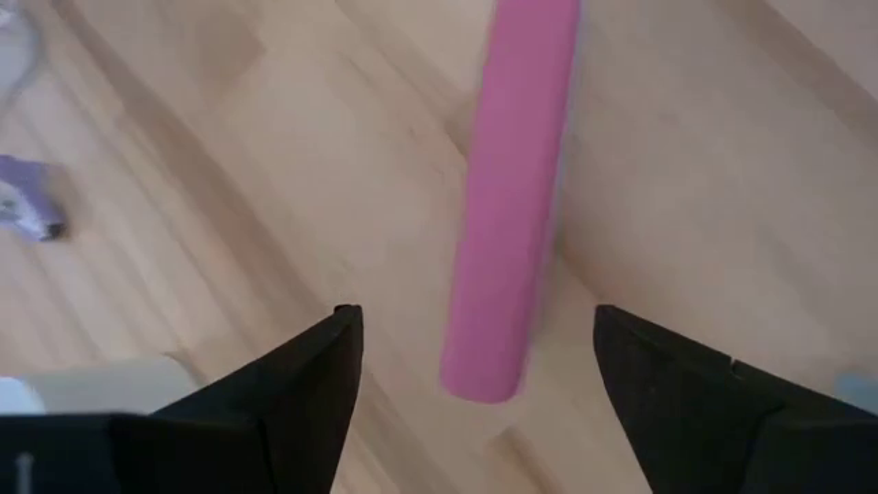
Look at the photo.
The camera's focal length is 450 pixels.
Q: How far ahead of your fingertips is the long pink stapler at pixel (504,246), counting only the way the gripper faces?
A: 4.4 cm
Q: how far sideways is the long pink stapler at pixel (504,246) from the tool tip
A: 1.0 cm to the right
